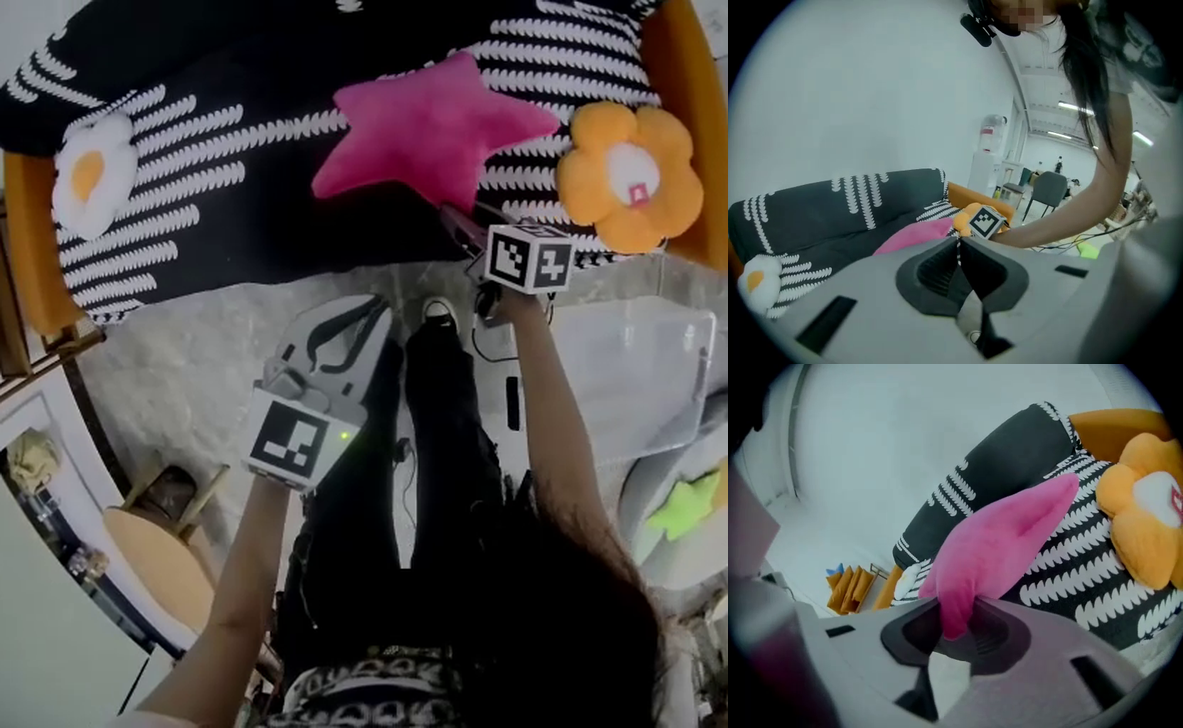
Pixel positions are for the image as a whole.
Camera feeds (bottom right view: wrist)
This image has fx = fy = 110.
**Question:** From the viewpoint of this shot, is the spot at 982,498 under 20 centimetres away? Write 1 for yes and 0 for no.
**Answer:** 0

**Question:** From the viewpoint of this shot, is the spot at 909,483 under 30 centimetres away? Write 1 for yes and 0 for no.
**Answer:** 0

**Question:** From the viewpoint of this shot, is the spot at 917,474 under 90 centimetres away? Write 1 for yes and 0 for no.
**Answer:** 1

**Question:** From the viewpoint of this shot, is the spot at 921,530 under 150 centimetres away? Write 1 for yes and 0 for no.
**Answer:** 1

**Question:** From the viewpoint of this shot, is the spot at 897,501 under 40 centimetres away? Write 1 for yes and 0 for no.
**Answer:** 0

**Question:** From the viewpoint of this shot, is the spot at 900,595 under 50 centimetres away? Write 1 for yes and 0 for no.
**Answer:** 0

